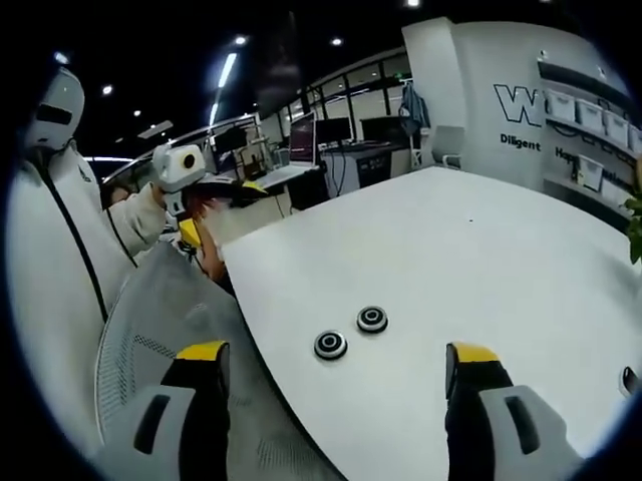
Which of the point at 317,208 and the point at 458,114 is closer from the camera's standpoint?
the point at 317,208

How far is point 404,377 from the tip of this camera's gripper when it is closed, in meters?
0.16

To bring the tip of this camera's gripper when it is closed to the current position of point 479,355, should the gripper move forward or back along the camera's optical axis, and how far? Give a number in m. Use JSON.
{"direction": "back", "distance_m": 0.052}

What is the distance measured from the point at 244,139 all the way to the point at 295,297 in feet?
12.66

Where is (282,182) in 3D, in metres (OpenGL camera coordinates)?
(-0.190, 0.250, -0.798)

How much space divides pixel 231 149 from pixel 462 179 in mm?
3715

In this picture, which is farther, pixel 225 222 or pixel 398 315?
pixel 225 222

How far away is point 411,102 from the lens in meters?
1.89

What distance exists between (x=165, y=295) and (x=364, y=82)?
447.0 cm

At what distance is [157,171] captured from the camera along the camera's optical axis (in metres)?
0.23

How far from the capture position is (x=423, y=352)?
23.4 centimetres

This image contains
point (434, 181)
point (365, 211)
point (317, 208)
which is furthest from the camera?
point (434, 181)

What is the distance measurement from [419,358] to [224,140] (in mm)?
4063

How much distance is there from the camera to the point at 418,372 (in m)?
0.21

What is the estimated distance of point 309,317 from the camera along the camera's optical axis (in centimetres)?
32.8

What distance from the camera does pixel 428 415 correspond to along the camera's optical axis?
159mm

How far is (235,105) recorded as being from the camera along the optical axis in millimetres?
3966

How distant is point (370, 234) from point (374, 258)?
100 mm

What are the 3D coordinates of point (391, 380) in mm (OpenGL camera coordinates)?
(73, -161, -212)

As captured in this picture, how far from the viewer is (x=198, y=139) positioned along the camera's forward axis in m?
4.24

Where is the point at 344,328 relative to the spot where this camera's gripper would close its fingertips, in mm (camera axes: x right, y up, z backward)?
(16, -59, -172)

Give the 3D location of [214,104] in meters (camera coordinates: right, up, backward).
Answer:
(-2.624, 3.195, -3.460)

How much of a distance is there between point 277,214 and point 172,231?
2.33 meters

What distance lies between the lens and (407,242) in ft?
1.51

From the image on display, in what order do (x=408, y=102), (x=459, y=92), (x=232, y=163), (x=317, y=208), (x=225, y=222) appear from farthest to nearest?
(x=232, y=163) > (x=225, y=222) > (x=408, y=102) > (x=459, y=92) > (x=317, y=208)

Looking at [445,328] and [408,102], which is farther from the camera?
[408,102]

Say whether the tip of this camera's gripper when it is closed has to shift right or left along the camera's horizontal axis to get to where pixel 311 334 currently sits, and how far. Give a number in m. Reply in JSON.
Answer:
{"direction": "left", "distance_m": 0.033}
